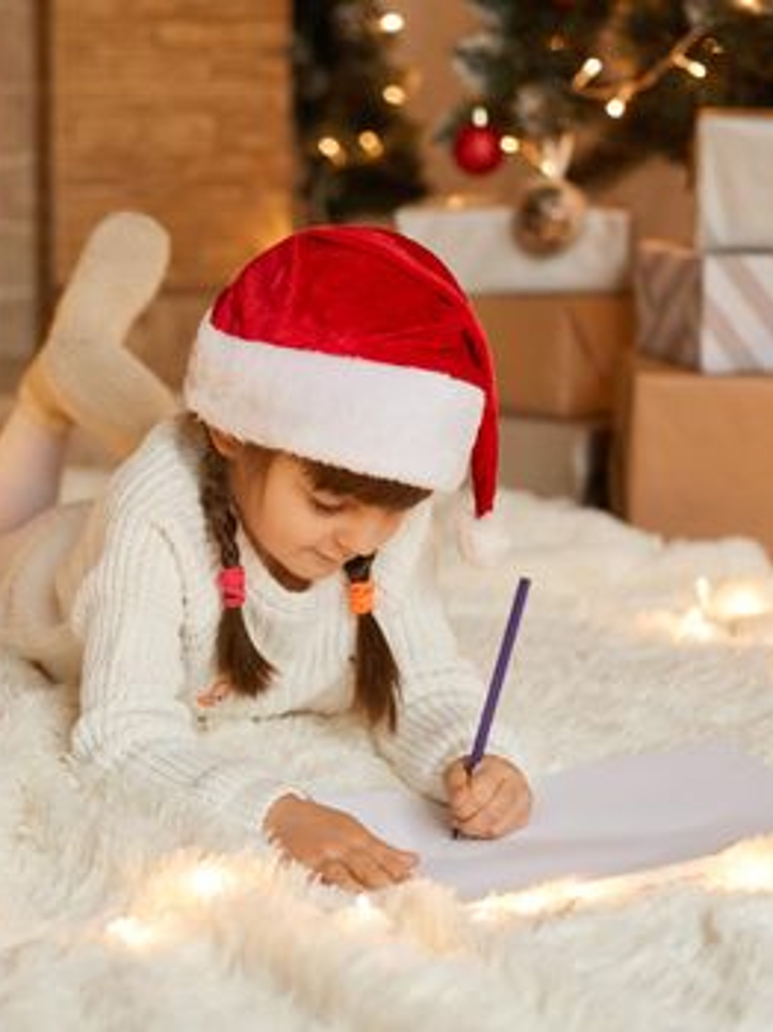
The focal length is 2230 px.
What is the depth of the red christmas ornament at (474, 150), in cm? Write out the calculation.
Endpoints: (451, 151), (504, 151)
Physical size ≈ 6.5 cm
Apparent size = 504 − 451 = 53 px
Depth = focal length × physical size ÷ apparent size = 2230 × 6.5 ÷ 53 = 273.5 cm
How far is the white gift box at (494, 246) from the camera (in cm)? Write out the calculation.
Endpoints: (393, 227), (631, 227)
Physical size ≈ 28.4 cm
Apparent size = 631 − 393 = 238 px
Depth = focal length × physical size ÷ apparent size = 2230 × 28.4 ÷ 238 = 266.1 cm
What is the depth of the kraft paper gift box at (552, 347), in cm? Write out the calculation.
Endpoints: (475, 306), (631, 306)
Physical size ≈ 18.5 cm
Apparent size = 631 − 475 = 156 px
Depth = focal length × physical size ÷ apparent size = 2230 × 18.5 ÷ 156 = 264.5 cm
